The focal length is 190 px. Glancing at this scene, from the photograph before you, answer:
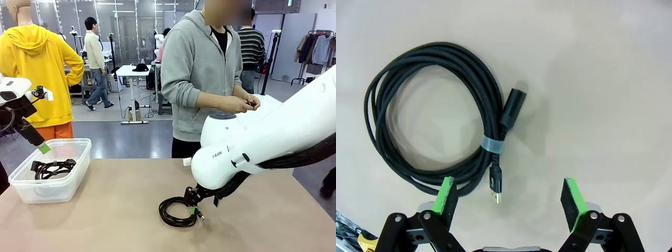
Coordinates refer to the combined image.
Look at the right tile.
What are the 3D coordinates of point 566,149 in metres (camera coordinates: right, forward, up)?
(0.057, 0.167, -0.017)

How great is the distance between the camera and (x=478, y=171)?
16.4 centimetres

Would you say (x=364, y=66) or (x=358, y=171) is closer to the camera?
(x=364, y=66)

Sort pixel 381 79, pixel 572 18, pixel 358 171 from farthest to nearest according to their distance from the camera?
1. pixel 358 171
2. pixel 381 79
3. pixel 572 18

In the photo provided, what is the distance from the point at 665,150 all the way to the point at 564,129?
0.138 meters

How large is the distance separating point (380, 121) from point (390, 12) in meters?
0.105

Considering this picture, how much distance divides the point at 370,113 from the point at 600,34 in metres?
0.231

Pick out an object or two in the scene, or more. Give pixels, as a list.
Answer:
- loose thin black coiled cable (489,115)

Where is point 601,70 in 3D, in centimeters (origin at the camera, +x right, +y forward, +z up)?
(8.3, 14.3, 5.1)

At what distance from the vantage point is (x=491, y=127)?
5.85 inches

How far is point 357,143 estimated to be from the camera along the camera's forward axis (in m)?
0.177

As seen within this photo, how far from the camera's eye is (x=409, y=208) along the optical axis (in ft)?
0.666

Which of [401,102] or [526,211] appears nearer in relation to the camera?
[401,102]

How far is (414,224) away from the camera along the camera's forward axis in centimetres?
8.7

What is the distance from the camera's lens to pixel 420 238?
0.089 m

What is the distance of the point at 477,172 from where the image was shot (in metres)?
0.164

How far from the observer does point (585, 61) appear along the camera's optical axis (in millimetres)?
141
